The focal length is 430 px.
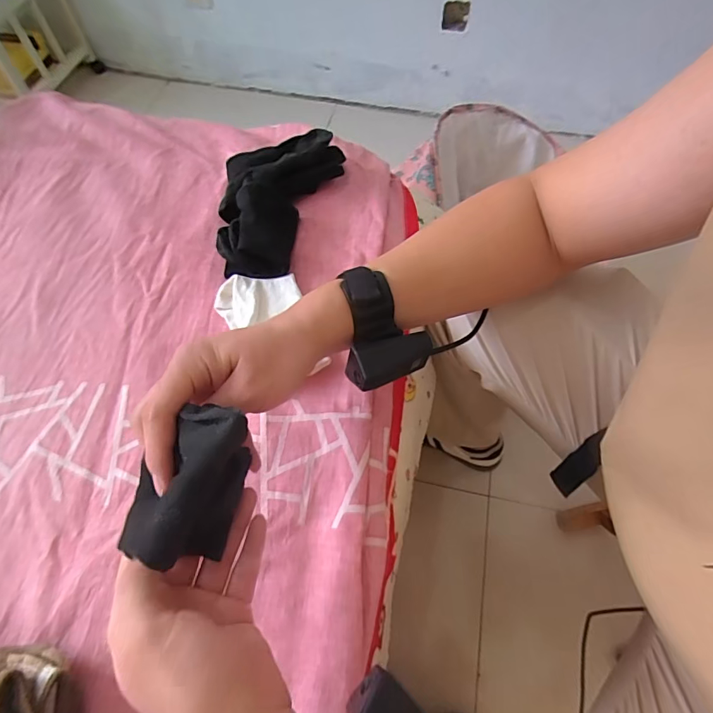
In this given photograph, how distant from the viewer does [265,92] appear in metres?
1.47

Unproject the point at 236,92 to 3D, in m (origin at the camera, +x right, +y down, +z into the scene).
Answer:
(-0.407, -0.891, 1.466)

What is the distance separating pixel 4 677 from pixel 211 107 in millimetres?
1653

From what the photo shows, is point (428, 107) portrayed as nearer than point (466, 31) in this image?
No

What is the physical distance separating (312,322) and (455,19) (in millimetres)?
1482

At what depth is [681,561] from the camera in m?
0.29

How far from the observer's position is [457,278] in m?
0.37

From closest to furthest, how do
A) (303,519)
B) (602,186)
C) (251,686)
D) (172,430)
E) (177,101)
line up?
(251,686) < (172,430) < (602,186) < (303,519) < (177,101)

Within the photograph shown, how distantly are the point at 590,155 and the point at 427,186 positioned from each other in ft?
1.79

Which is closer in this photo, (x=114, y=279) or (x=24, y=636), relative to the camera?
(x=24, y=636)

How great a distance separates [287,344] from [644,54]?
1.77m

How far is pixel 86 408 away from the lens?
42.0 centimetres

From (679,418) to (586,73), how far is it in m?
1.59

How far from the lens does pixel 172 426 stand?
27.1 centimetres

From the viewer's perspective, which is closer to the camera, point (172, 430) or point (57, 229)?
point (172, 430)

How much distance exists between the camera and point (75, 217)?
51.8 cm

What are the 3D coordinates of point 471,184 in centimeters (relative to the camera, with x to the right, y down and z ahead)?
(28.8, -42.9, 108.5)

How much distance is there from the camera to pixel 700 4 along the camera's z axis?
4.201ft

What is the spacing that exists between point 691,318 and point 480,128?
90.2cm

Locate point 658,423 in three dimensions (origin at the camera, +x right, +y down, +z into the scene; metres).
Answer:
(0.208, 0.046, 0.299)

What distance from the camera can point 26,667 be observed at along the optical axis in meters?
0.30

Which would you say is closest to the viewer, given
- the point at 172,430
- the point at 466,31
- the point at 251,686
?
the point at 251,686

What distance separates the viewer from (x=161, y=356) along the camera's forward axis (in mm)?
443
